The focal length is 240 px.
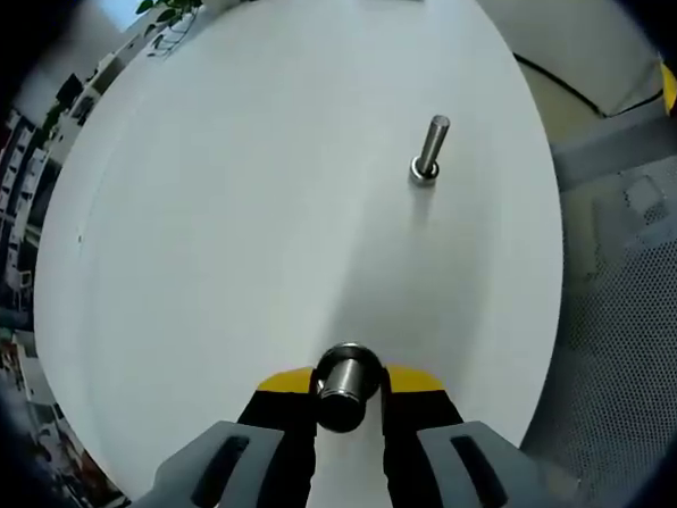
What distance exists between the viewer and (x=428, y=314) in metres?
0.141

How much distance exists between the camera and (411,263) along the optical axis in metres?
0.149

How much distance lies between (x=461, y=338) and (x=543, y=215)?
0.124 meters

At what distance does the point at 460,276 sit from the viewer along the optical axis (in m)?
0.143

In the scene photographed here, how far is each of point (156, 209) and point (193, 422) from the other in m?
0.202

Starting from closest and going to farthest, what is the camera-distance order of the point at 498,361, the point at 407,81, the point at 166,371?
the point at 498,361, the point at 166,371, the point at 407,81

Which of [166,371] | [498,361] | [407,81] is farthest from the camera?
[407,81]

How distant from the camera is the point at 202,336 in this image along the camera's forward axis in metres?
0.156

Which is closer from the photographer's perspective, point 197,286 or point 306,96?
point 197,286

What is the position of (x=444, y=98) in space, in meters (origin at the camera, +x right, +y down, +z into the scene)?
(0.097, -0.146, 0.174)

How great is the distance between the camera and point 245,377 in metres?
0.146

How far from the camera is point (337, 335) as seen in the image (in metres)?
0.145

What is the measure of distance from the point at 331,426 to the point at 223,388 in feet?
0.379

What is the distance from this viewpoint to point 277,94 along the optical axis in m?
0.195

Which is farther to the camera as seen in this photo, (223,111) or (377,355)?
(223,111)

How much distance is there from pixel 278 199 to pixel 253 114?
0.105 m

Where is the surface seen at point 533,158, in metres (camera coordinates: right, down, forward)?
(0.176, -0.089, 0.153)

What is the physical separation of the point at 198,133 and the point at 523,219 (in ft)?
1.025

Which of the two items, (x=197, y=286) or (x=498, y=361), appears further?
(x=197, y=286)

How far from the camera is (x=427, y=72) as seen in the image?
0.603ft

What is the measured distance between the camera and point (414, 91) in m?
0.178

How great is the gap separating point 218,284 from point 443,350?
0.536 ft

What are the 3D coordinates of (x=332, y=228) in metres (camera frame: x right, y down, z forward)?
(-0.004, -0.017, 0.160)
